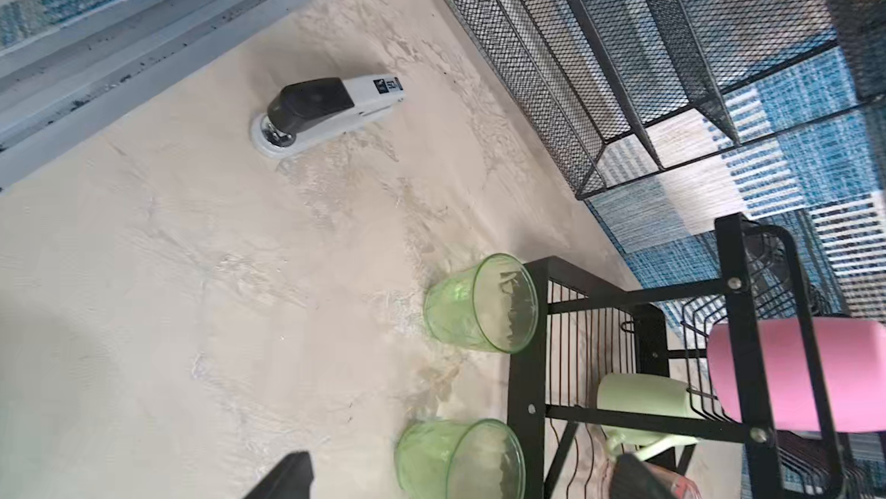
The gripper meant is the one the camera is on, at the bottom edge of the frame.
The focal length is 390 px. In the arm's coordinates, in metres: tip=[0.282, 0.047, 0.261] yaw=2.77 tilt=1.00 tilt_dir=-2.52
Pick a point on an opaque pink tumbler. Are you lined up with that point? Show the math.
Opaque pink tumbler: pixel (867, 374)
Where the gripper would land if lowered vertically: (242, 420)
Error right in the picture ≈ 0.308 m
Error up in the picture ≈ 0.025 m
Picture right, in the arm's axes = (cos(yaw), sin(yaw)) = (cos(2.77), sin(2.77)) = (-0.932, 0.363)
Picture up, in the arm's axes = (-sin(yaw), cos(yaw)) = (-0.363, -0.932)
Move = error right * picture right + error up * picture up = 0.308 * (-0.932, 0.363) + 0.025 * (-0.363, -0.932) = (-0.296, 0.089) m
New position = tip + move = (0.282, 0.047) + (-0.296, 0.089) = (-0.014, 0.136) m
Distance to move = sqrt((-0.296)^2 + 0.089^2) = 0.309 m
Lined up (within 0.02 m)? 0.309 >= 0.02, so no
